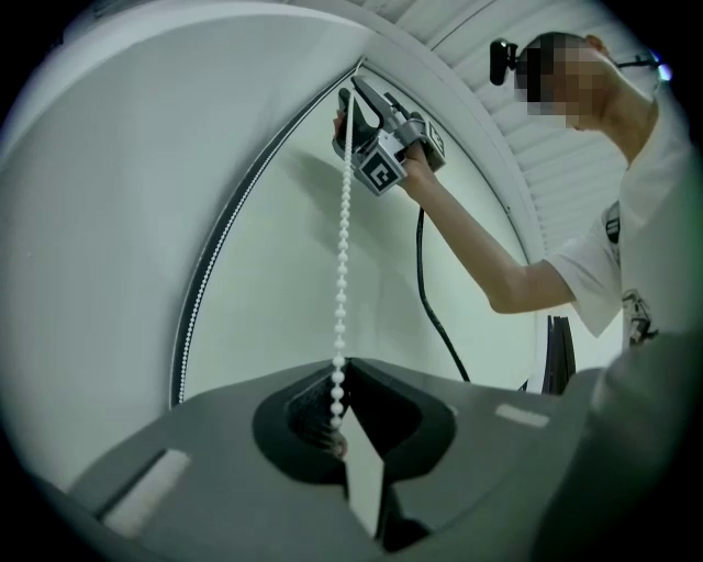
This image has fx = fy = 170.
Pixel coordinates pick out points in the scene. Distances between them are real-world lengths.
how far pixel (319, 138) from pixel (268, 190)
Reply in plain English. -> Around 7.0 inches, point to point.
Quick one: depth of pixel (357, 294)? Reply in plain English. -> 10.1 inches.
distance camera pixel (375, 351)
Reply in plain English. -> Roughly 10.0 inches from the viewpoint.
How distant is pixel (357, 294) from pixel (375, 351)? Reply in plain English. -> About 3.8 inches apart.
